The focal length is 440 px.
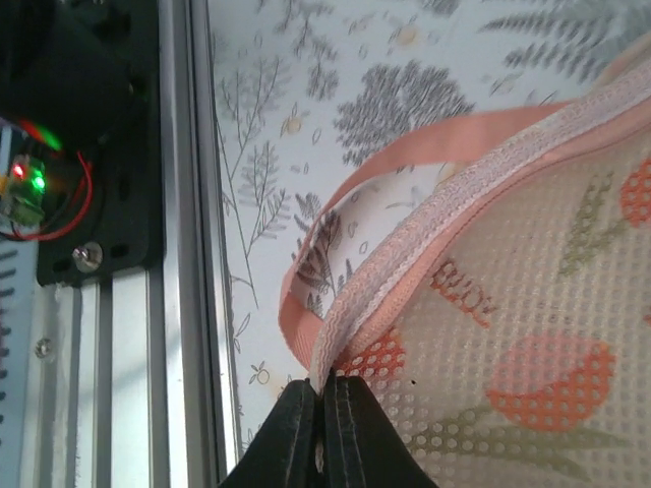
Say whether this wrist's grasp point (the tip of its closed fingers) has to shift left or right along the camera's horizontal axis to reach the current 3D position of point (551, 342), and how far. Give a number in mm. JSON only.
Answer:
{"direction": "right", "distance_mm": 57}

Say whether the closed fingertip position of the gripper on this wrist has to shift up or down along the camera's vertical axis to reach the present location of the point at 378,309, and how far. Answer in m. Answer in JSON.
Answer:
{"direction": "up", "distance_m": 0.020}

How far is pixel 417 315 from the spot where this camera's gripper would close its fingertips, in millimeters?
34

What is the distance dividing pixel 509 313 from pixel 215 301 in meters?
0.14

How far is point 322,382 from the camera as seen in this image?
0.289 ft

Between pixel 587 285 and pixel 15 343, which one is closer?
pixel 587 285

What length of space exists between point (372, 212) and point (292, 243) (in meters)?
0.04

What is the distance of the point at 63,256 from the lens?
8.72 inches

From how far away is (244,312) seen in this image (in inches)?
7.89

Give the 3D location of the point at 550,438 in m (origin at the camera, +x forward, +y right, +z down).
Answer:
(0.106, 0.055, 0.048)

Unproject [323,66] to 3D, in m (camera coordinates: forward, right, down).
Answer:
(0.228, -0.001, -0.093)

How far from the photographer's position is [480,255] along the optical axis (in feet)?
0.39

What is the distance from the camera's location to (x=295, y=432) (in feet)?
0.22

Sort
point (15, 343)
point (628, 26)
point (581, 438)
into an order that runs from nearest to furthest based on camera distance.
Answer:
point (581, 438) < point (628, 26) < point (15, 343)

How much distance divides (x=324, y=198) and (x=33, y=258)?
0.544ft

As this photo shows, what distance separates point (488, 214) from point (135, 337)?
17.1cm

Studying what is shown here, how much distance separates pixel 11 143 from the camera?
275 millimetres

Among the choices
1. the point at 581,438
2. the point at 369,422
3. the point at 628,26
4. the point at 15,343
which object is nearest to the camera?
the point at 369,422

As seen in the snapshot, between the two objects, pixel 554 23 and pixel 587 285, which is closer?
pixel 587 285

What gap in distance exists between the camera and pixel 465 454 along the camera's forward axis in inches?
4.26

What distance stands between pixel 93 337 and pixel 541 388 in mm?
200

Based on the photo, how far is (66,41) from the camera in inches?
7.57

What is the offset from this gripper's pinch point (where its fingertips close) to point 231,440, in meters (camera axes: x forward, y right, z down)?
(0.090, -0.041, 0.050)

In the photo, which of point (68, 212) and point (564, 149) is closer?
point (564, 149)

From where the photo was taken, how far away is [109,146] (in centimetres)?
23.4

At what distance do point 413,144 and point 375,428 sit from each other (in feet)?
0.49

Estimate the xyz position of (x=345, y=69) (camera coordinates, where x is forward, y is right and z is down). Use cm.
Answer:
(22.4, 1.0, -8.9)
